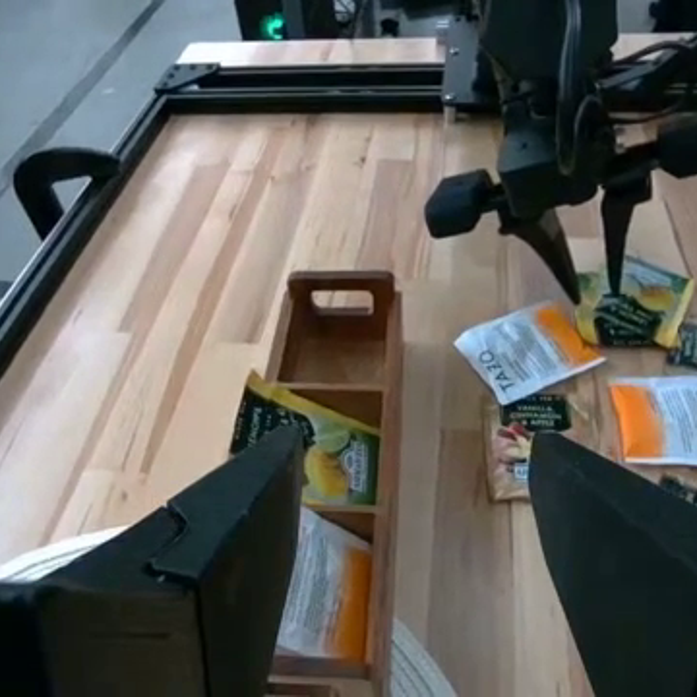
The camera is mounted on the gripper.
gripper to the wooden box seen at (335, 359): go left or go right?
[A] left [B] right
A
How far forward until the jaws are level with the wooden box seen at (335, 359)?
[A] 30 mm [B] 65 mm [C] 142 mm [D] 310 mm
D
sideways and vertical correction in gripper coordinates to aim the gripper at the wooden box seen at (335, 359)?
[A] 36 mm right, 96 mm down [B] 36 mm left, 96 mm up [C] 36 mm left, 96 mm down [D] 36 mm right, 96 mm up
C
